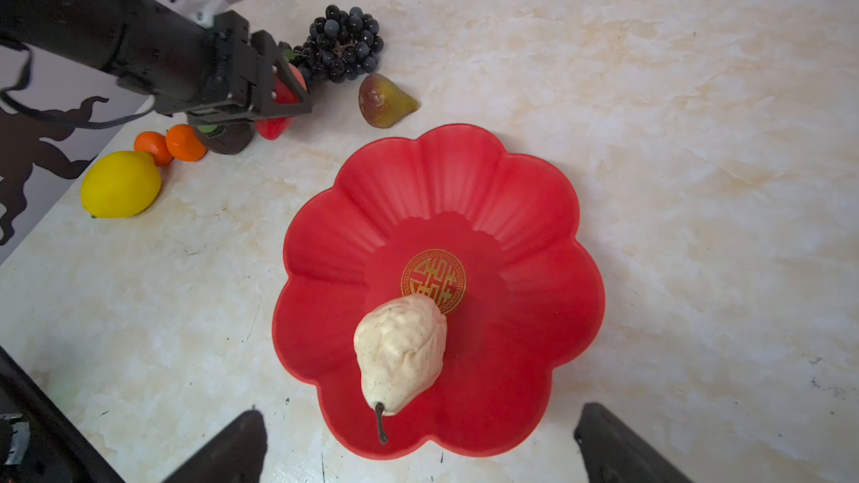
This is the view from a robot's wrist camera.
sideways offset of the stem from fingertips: 2 cm left
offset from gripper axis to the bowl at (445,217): 2 cm right, then 4 cm down
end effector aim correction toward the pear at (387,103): 4 cm left, then 5 cm up
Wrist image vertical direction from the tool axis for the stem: down
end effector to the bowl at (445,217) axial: 24 cm
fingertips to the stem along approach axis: 6 cm
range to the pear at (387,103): 36 cm
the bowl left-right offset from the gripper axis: 2 cm right
